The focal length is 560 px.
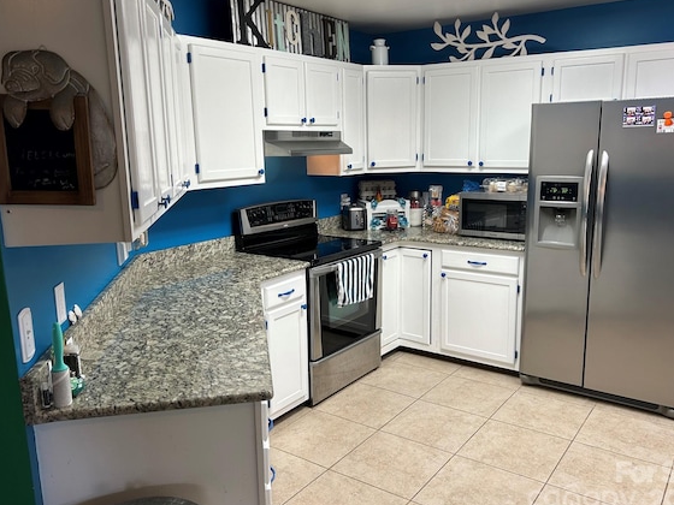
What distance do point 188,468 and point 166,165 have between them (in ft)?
3.53

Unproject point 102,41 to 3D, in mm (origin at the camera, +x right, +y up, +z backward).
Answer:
(-594, 537, -1424)

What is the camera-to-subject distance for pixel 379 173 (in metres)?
4.73

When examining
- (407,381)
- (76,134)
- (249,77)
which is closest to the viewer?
(76,134)

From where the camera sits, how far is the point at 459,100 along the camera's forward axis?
160 inches

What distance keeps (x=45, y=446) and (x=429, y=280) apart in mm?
2880

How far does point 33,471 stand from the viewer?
1632mm

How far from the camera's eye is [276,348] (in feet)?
10.3

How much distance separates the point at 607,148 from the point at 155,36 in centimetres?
251

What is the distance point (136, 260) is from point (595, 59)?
3.05m

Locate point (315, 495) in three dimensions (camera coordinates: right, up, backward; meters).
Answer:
(-0.10, -1.14, -2.64)

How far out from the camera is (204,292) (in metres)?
2.80

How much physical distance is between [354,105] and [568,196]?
5.36 feet

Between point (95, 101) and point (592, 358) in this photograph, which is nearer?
point (95, 101)

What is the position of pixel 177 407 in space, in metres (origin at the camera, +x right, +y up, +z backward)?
(-0.47, -0.45, -1.66)

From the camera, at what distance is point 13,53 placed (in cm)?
139

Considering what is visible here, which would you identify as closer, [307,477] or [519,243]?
[307,477]

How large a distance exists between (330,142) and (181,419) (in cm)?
242

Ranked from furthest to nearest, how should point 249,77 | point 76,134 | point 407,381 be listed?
point 407,381
point 249,77
point 76,134

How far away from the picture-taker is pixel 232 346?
210cm

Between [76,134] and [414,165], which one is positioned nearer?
[76,134]

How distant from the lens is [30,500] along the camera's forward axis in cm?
163

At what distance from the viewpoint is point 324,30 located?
3.85 m
